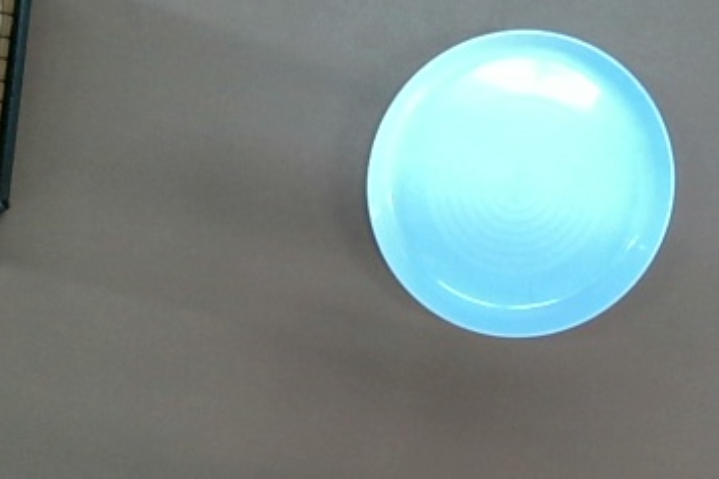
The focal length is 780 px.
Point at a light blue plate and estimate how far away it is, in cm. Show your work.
Position in the image: (522, 174)
Opposite edges: (368, 183), (673, 183)
Size in the image = 673 - 368 = 305 px
Actual size ≈ 18.4 cm
Depth = focal length · actual size / size in the image = 780 · 18.4 / 305 = 47.1 cm
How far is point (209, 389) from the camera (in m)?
0.527
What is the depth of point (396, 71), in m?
0.473
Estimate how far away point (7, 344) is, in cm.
52.2
